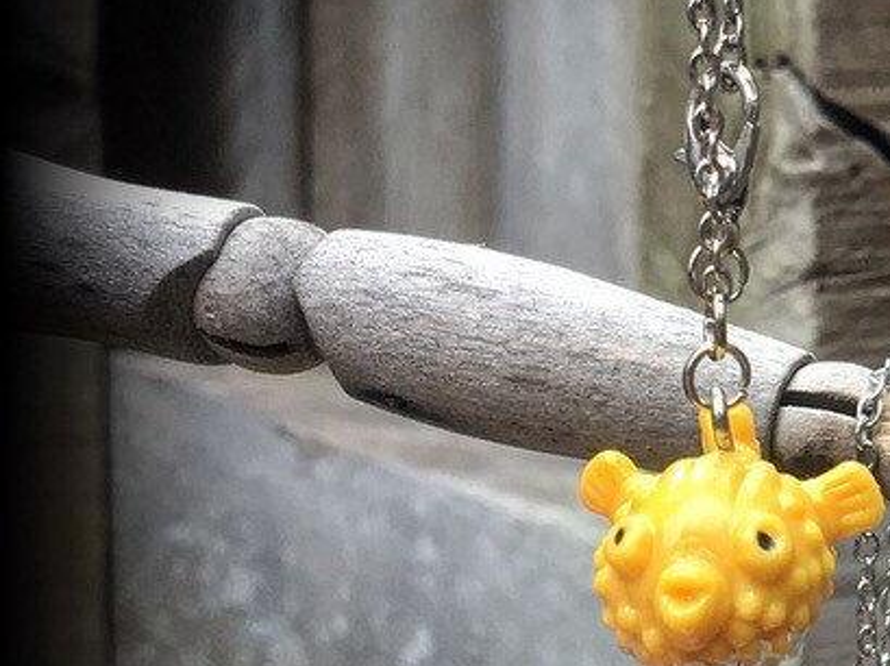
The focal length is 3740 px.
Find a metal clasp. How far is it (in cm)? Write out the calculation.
Pixel: (725, 153)
Opposite edges: (714, 201), (740, 64)
Size in pixels = √((740 − 714)² + (201 − 64)²) = 139 px
Real size ≈ 1.2 cm
Depth = focal length × real size ÷ size in pixels = 3740 × 1.2 ÷ 139 = 32.3 cm
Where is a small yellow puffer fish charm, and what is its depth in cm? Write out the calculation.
Pixel: (719, 556)
Opposite edges: (601, 612), (875, 482)
Size in pixels = √((875 − 601)² + (612 − 482)²) = 303 px
Real size ≈ 2.6 cm
Depth = focal length × real size ÷ size in pixels = 3740 × 2.6 ÷ 303 = 32.1 cm
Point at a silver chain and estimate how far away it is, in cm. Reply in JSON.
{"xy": [708, 112], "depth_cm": 31.7}
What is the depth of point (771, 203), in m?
0.430
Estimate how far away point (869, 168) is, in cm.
42.7
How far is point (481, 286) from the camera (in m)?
0.336
